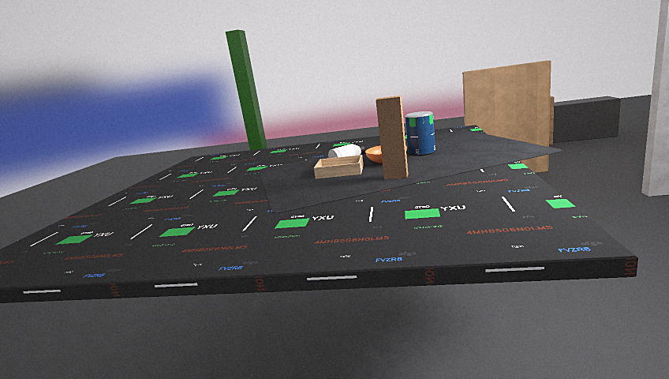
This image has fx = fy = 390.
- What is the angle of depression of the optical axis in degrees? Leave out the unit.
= 17
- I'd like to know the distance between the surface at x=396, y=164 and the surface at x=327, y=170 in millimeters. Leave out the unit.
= 186
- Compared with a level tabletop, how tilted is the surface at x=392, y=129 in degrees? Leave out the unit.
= 90
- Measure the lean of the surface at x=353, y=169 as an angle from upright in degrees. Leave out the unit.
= 0
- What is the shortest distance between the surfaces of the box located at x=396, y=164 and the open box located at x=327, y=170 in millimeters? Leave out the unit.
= 72
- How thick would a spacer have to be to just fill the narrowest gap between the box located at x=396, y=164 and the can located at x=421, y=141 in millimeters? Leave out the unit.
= 170
